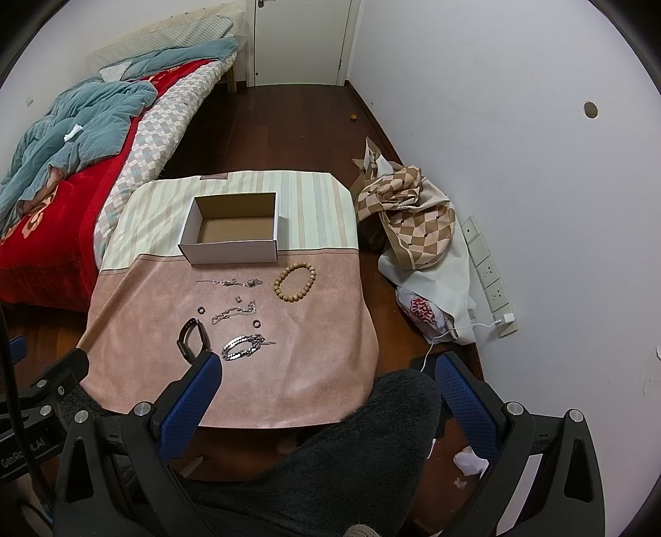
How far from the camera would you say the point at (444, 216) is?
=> 822 millimeters.
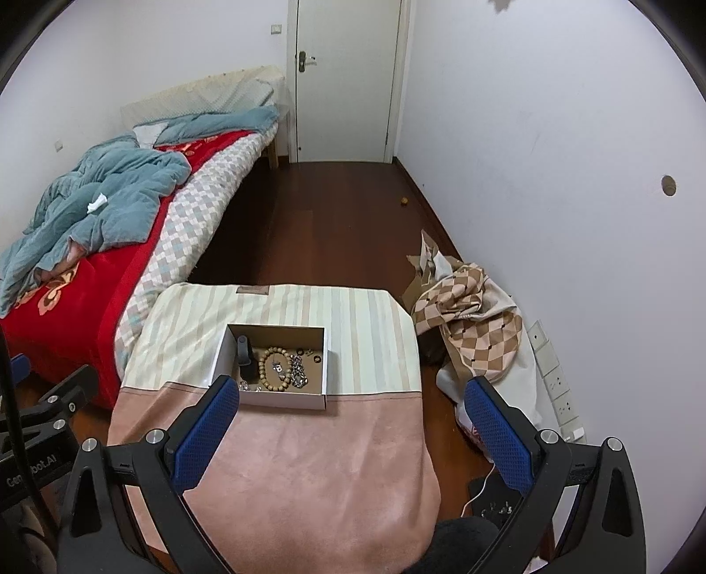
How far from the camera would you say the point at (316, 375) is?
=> 463 millimeters.
